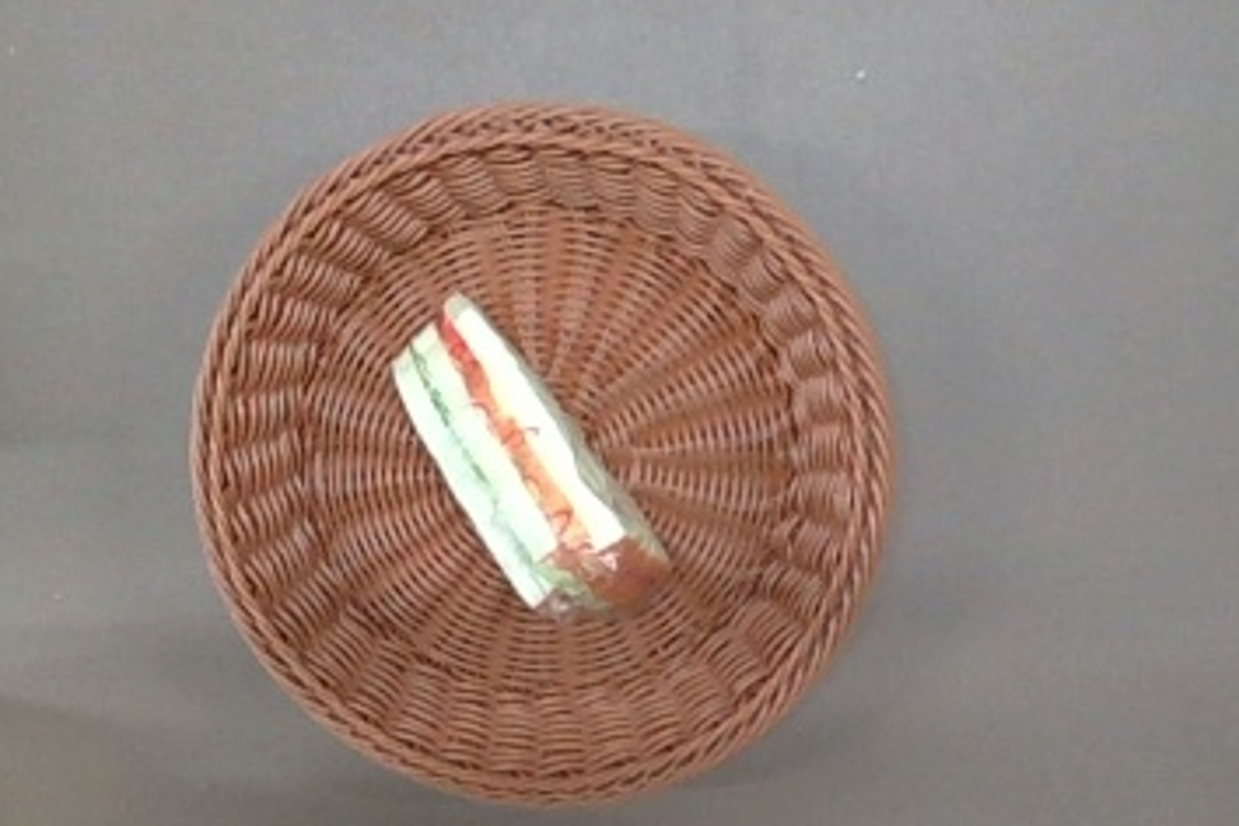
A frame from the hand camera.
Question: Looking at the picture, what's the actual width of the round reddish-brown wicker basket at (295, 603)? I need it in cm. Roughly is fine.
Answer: 29 cm

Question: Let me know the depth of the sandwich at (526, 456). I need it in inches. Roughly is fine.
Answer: 21 in

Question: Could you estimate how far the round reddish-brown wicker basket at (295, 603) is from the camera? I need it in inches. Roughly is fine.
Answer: 24 in

